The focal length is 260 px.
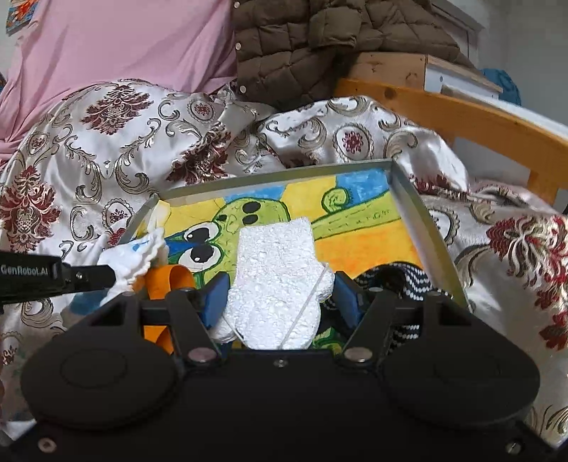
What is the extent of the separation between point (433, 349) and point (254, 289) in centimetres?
9.1

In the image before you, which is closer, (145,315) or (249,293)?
(145,315)

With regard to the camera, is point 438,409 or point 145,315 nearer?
point 438,409

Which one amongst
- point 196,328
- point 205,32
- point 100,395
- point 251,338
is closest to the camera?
point 100,395

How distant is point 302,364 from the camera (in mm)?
54

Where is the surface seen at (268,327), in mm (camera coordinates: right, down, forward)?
(-8, 50, 112)

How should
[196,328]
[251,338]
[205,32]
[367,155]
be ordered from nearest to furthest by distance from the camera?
[196,328] → [251,338] → [367,155] → [205,32]

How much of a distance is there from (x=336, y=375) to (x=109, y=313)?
7.2 centimetres

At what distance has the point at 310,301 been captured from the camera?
0.121m

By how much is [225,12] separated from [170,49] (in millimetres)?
258

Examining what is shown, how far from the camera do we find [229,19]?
78.9 centimetres

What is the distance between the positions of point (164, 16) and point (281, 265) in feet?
3.446

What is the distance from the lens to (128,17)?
0.626 m

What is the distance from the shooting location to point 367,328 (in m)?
0.068

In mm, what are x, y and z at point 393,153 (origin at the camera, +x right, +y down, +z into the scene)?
(194, -117, 449)

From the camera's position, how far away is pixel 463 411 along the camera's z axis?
0.104ft

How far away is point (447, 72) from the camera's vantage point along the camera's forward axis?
0.449 metres

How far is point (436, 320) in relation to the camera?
0.066 meters

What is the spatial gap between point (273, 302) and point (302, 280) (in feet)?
0.061

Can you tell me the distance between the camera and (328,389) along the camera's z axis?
4.5 centimetres

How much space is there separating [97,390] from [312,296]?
0.332 feet

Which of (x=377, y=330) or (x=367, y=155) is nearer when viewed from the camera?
(x=377, y=330)

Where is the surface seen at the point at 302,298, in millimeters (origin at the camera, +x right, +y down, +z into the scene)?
(7, 39, 122)
